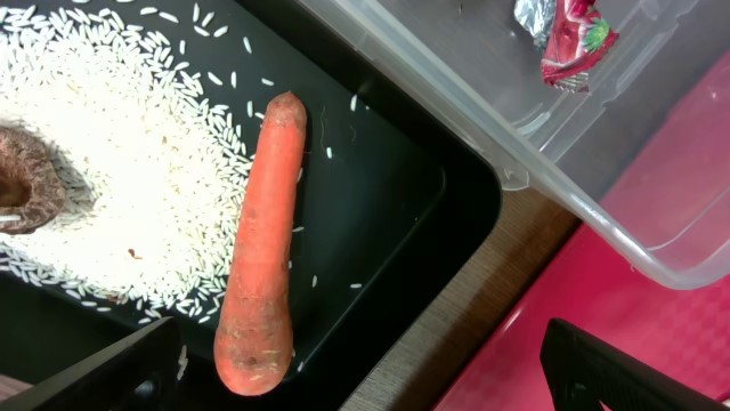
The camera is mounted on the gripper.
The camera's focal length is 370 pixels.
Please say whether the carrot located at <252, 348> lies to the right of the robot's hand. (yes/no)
no
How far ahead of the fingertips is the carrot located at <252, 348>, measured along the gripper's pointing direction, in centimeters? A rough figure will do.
5 centimeters
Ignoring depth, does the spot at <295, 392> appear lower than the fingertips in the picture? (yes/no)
yes
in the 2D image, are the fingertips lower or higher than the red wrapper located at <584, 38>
lower
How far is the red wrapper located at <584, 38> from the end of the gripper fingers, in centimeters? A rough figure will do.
15 centimeters
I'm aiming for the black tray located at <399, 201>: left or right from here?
right
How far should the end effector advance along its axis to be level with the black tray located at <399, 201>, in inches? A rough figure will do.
4 inches
